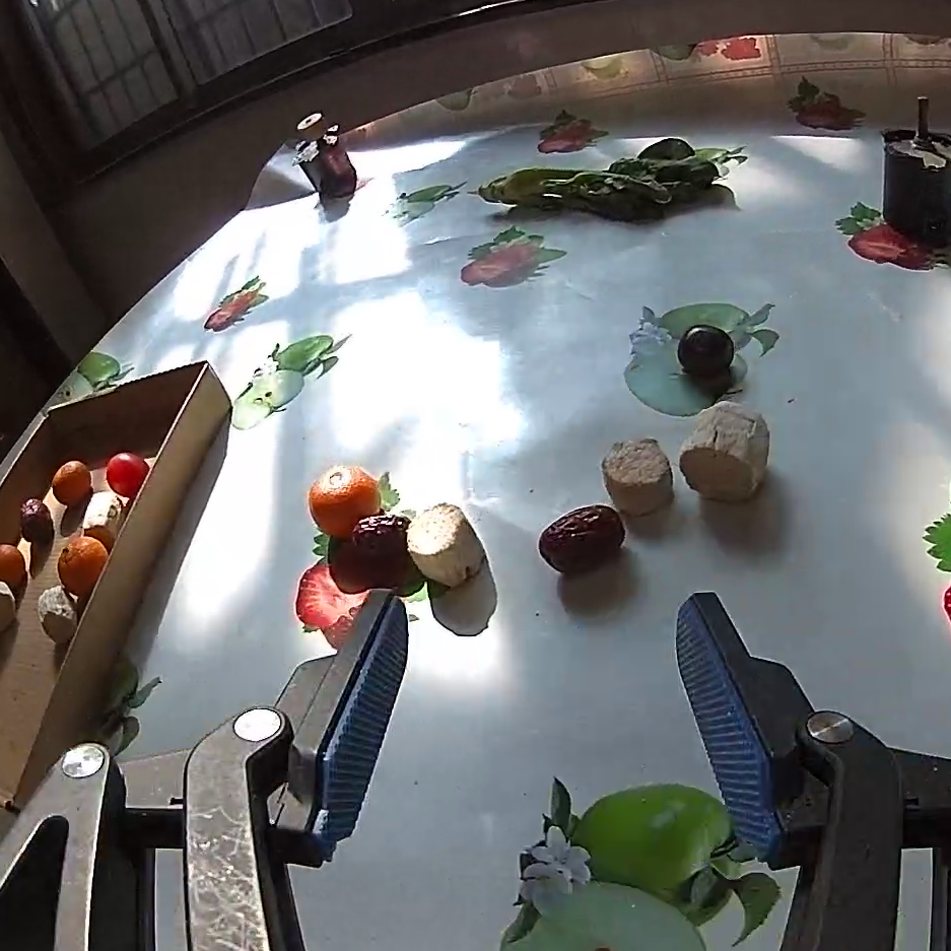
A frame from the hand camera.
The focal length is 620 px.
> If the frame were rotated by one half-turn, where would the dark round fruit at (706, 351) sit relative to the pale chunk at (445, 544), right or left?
Left.
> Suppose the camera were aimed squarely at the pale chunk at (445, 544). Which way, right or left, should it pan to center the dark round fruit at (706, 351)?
Right.
